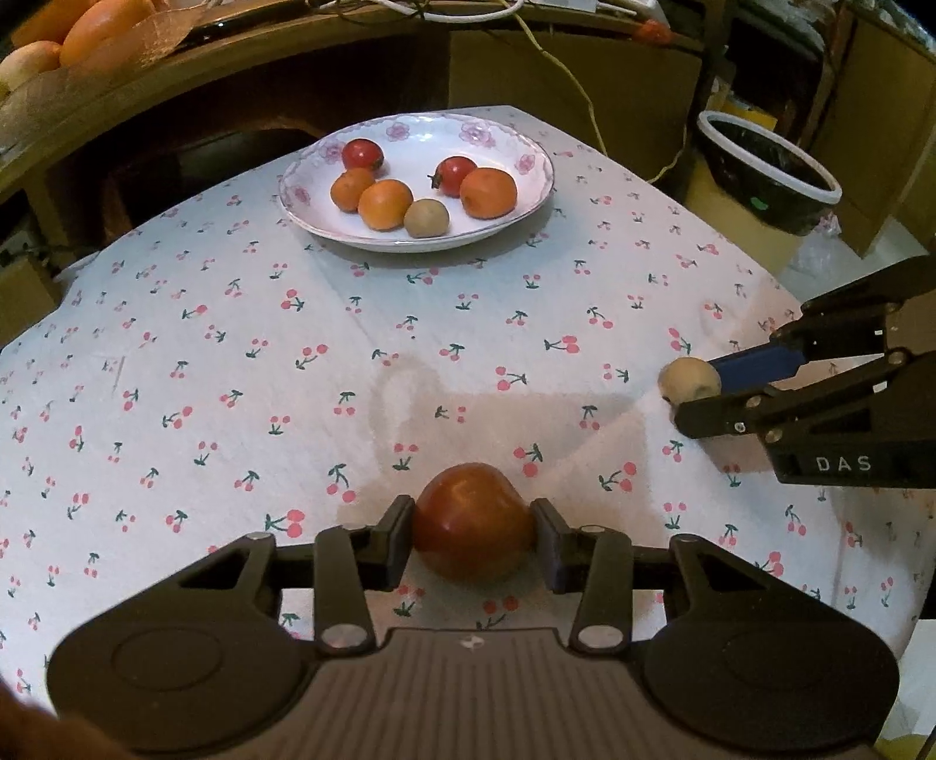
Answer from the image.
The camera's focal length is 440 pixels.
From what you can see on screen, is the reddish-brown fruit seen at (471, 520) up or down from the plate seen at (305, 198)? down
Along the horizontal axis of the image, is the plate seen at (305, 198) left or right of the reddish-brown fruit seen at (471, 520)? left
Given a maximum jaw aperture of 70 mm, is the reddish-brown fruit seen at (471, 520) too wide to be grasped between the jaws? No.
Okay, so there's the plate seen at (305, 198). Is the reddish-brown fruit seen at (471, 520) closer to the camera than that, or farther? closer
